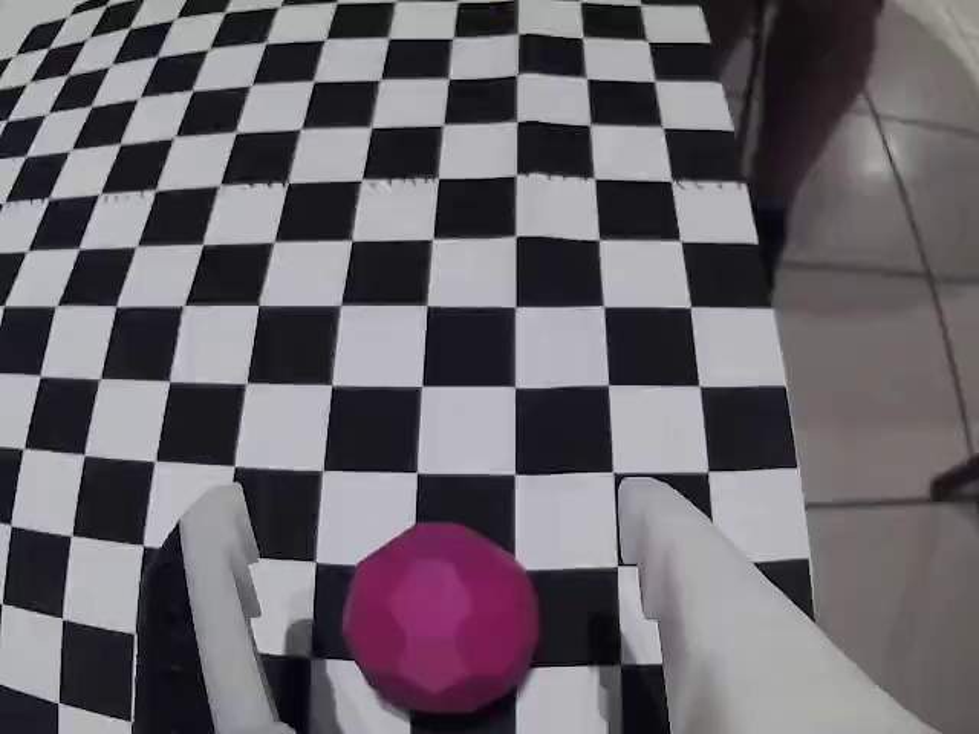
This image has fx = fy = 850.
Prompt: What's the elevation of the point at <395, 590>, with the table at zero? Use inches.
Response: Measured up from the table, the point at <395, 590> is at 1.2 in.

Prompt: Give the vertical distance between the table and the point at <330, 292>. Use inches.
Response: The point at <330, 292> is 0.0 in above the table.

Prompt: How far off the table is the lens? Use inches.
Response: The camera is 6.3 in above the table.

